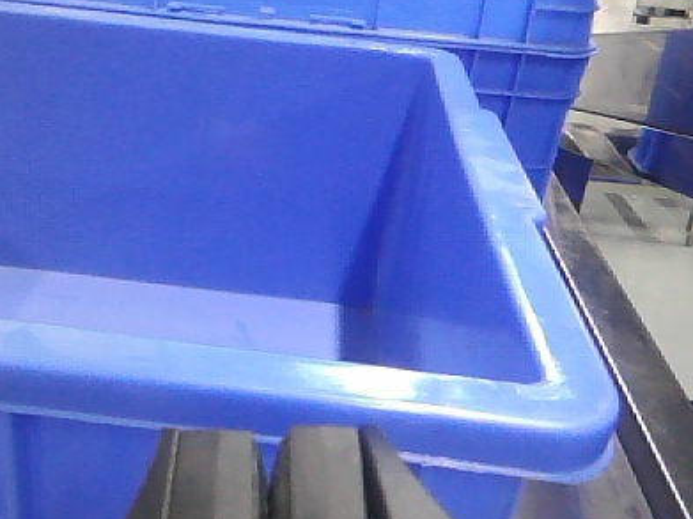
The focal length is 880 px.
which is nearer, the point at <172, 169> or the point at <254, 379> the point at <254, 379>
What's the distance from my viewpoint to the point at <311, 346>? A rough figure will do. 52 cm
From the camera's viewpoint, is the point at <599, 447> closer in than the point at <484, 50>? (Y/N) Y
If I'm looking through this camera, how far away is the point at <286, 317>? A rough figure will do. 54 cm
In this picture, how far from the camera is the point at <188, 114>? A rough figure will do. 52 cm
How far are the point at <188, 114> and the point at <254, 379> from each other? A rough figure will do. 35 cm
